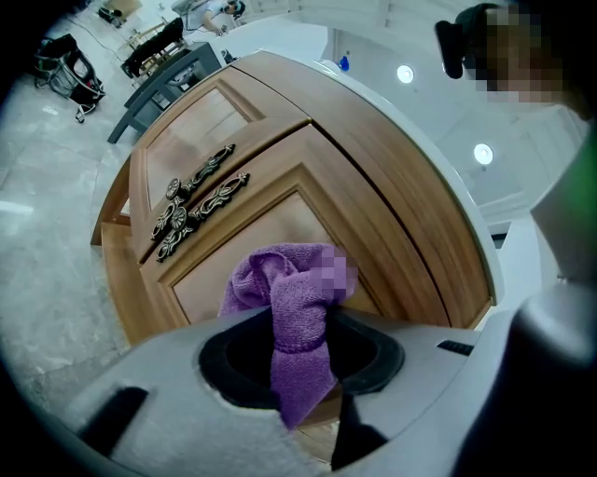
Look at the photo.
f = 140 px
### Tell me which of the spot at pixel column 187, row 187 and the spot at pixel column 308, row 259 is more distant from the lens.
the spot at pixel column 187, row 187

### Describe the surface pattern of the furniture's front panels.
The panels have a brown wood grain with raised, framed moulding.

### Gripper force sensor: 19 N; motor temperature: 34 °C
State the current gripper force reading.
The gripper force reading is 19 N.

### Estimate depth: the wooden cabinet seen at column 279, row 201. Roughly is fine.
5 in

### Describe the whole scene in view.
A gripper holding a purple cloth is in front of wooden furniture with ornate dark metal handles and a pale top. Behind it is a bright room with a shiny grey floor, round ceiling lights and some equipment. A person can be seen in the background, and a pixelated face is near the upper right.

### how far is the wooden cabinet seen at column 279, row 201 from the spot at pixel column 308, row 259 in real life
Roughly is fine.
2 in

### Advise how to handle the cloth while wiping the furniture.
Keep a firm grip on the cloth and wipe with light, even pressure, taking care not to snag it on the metal handles.

